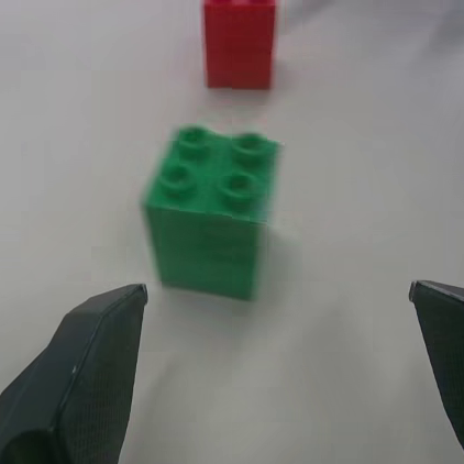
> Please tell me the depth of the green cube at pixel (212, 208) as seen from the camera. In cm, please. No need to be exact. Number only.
10
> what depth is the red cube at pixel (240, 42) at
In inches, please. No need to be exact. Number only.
7
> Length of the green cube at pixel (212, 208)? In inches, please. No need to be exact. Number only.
2
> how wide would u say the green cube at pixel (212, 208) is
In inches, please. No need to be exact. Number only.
1
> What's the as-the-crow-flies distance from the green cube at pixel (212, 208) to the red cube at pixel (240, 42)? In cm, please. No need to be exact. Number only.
11
